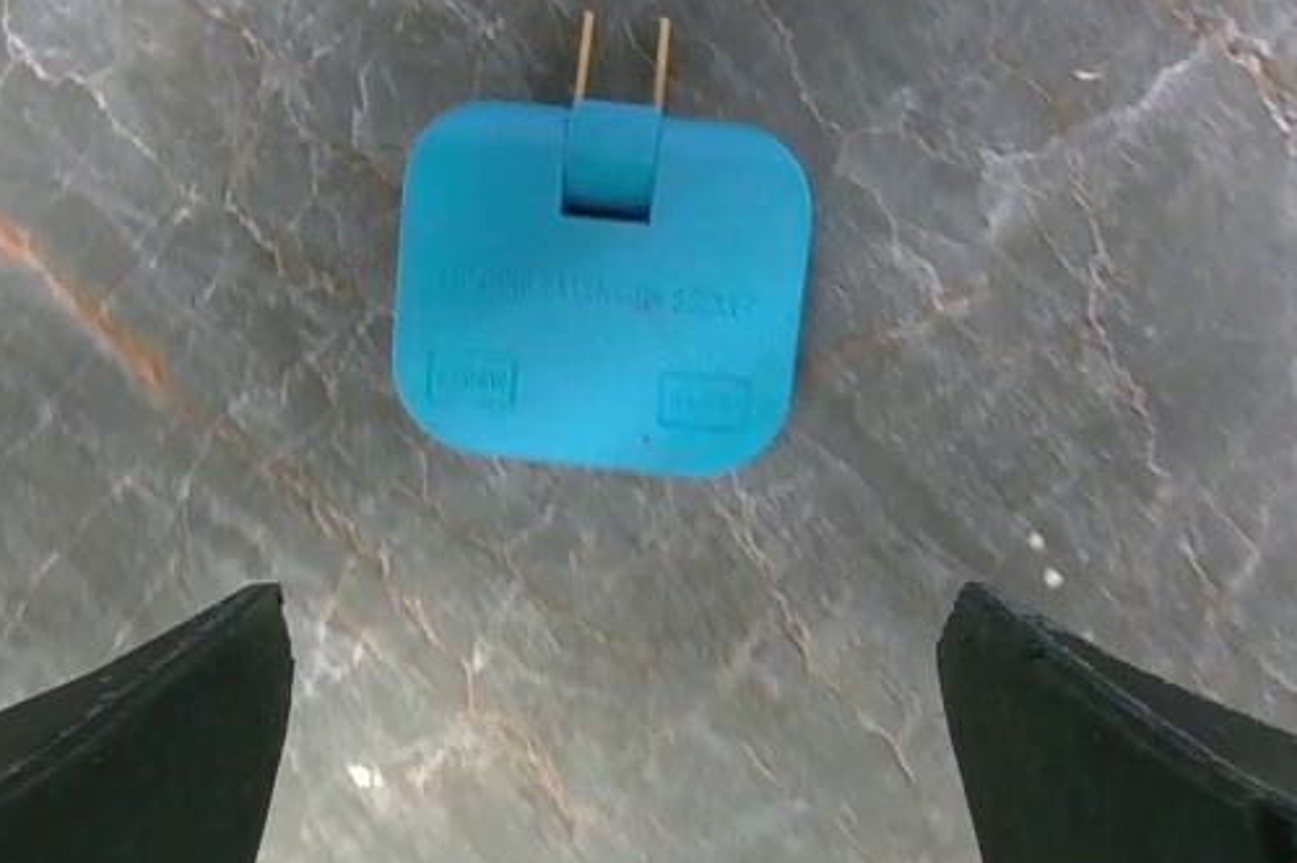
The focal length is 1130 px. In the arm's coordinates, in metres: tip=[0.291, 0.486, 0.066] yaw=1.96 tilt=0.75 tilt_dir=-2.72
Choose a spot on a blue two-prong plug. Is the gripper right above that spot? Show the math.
Blue two-prong plug: pixel (604, 217)
Spot straight below the gripper: (626, 530)
Gap right in the picture: about -0.003 m
Gap up in the picture: about 0.054 m
Picture right, in the arm's axes = (cos(yaw), sin(yaw)) = (cos(1.96), sin(1.96)) = (-0.379, 0.925)
Picture up, in the arm's axes = (-sin(yaw), cos(yaw)) = (-0.925, -0.379)
Move = gap right * picture right + gap up * picture up = -0.003 * (-0.379, 0.925) + 0.054 * (-0.925, -0.379) = (-0.049, -0.023) m
Goal = tip + move = (0.291, 0.486) + (-0.049, -0.023) = (0.242, 0.463) m
Distance to move = sqrt((-0.049)^2 + (-0.023)^2) = 0.054 m
Lined up (within 0.02 m)? 0.054 >= 0.02, so no
